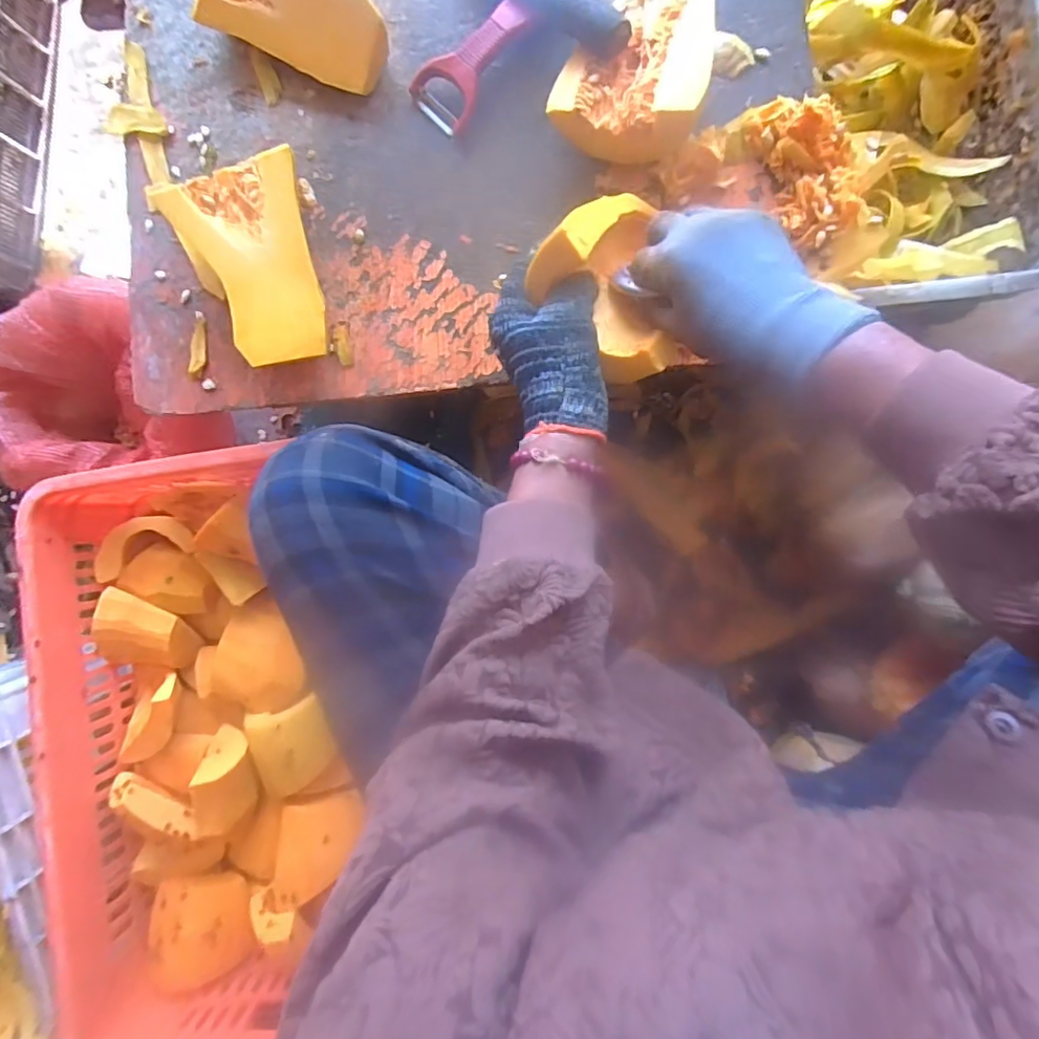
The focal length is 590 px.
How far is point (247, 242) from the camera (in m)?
0.44
